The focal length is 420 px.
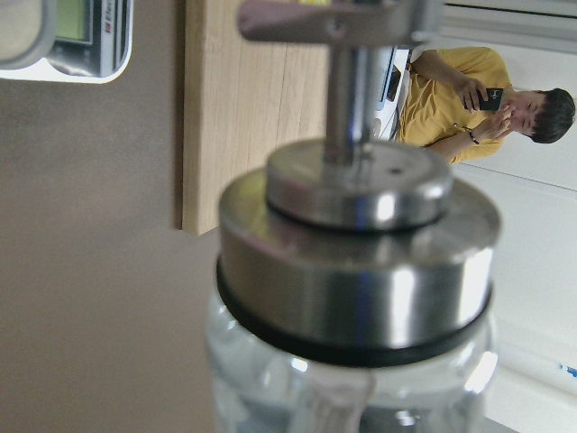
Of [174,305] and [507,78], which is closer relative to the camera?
[174,305]

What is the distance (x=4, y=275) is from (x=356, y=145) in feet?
0.664

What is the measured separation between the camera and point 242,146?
344mm

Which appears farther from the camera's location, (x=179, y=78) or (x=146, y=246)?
(x=146, y=246)

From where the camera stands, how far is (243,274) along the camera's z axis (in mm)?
238

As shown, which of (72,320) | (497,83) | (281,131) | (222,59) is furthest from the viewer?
(497,83)

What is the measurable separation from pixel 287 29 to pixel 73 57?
100 millimetres

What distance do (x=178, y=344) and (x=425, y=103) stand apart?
160.8 cm

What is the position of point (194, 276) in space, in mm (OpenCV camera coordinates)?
(-85, 55, 372)

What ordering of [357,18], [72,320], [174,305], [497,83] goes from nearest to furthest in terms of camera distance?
[357,18]
[72,320]
[174,305]
[497,83]

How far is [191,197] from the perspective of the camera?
0.317m

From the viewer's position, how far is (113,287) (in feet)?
0.943

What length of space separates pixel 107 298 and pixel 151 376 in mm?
110

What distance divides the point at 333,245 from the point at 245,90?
0.534ft

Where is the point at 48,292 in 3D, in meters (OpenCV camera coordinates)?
(-0.141, 0.045, 0.243)

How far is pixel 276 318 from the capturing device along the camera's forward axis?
0.226 meters

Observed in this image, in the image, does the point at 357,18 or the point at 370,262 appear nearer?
the point at 357,18

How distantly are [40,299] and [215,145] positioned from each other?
0.500ft

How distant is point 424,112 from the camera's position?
5.675 feet

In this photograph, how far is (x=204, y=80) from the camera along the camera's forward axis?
281mm

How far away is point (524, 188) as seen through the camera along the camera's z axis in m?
2.092

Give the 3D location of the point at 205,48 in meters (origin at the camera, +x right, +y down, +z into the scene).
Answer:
(-0.055, -0.109, 0.272)

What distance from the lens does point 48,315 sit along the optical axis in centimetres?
24.8
